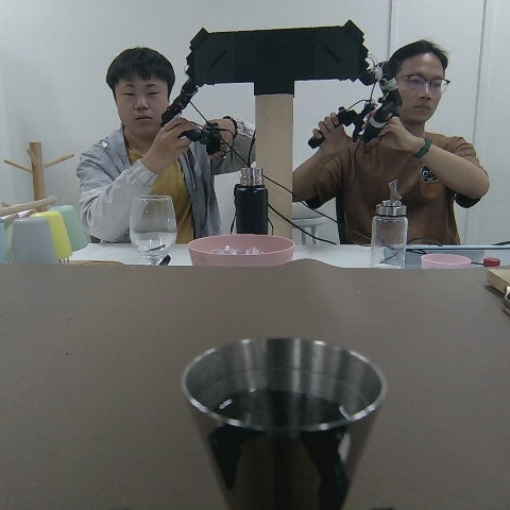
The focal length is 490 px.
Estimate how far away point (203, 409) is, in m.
0.106
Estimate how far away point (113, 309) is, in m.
0.530
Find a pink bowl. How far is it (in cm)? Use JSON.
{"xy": [264, 243], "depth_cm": 96.9}
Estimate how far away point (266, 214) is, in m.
1.074
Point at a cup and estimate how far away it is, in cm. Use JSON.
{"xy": [283, 408], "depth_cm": 13.6}
